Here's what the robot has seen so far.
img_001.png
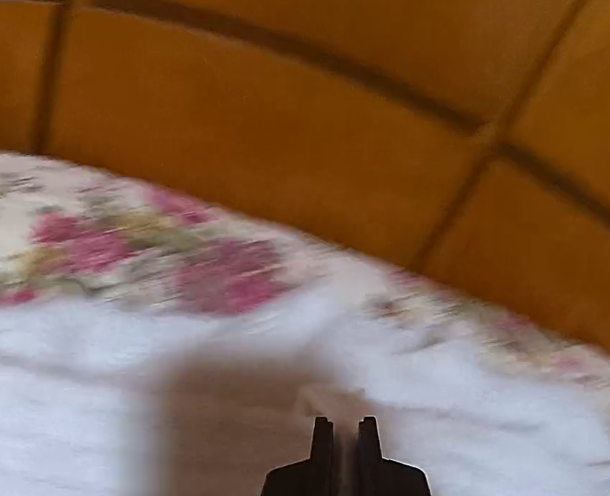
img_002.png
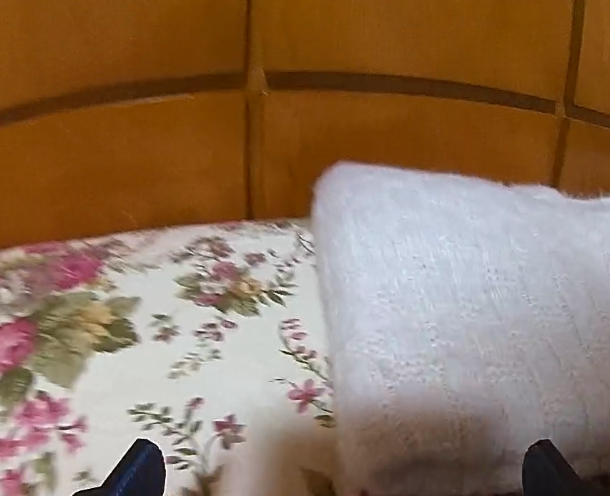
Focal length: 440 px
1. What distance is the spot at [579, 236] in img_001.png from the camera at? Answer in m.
Roughly 0.411 metres
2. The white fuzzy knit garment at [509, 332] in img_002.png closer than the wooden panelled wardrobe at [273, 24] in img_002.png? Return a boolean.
True
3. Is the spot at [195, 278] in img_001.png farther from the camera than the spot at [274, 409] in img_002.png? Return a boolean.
True
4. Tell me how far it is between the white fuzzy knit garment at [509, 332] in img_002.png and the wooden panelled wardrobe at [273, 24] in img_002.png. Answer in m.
Roughly 0.382 metres
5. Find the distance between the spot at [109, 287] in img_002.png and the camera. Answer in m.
Roughly 0.296 metres
